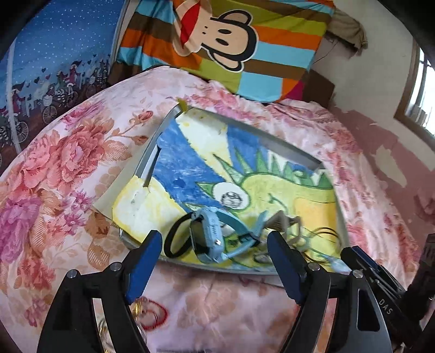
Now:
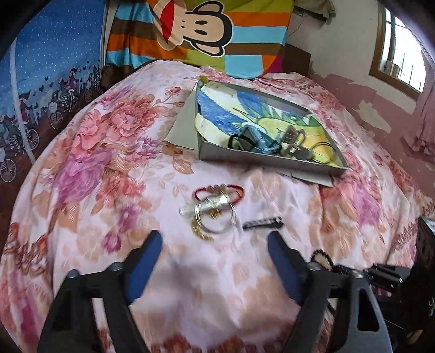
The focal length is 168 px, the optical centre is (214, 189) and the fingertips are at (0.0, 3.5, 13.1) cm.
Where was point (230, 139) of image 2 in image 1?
[175, 226]
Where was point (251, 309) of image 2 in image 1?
out of view
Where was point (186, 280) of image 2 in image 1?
out of view
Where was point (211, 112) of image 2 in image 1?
[172, 164]
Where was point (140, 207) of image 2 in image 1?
[45, 303]
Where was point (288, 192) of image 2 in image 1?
[243, 311]
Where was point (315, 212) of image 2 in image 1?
[277, 331]
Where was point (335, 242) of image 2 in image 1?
out of view
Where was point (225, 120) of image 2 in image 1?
[190, 178]
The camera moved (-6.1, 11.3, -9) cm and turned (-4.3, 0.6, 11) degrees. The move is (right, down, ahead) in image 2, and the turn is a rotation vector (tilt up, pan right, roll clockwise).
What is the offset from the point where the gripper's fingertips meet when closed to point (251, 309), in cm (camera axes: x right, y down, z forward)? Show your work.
Same point in image 1: out of view, so can't triangulate
Depth by eye ~ 12.1 cm
Right of the camera ~ 3.3 cm
Down from the camera ~ 11.0 cm
From the fingertips = (right, down, depth) - fingertips = (3.3, 11.0, 12.1) - (0.0, 3.5, 13.1) = (3.3, 7.5, -1.0) cm
Would closing now pinch that exact spot? no
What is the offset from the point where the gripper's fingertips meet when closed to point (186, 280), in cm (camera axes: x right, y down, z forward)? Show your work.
Same point in image 1: out of view, so can't triangulate
Depth by eye ~ 13.4 cm
Right of the camera ~ -2.6 cm
Down from the camera ~ 8.3 cm
From the fingertips = (right, down, depth) - fingertips = (-2.6, 8.3, 13.4) - (0.0, 3.5, 13.1) = (-2.6, 4.8, 0.3) cm
Would closing now pinch that exact spot? no
